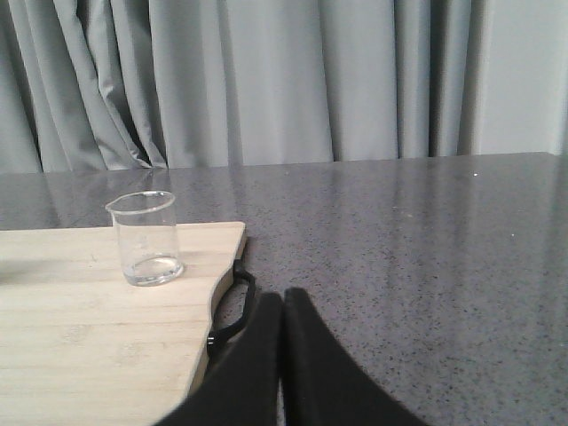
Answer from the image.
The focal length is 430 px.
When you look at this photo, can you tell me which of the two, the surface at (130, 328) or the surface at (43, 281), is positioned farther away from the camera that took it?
The surface at (43, 281)
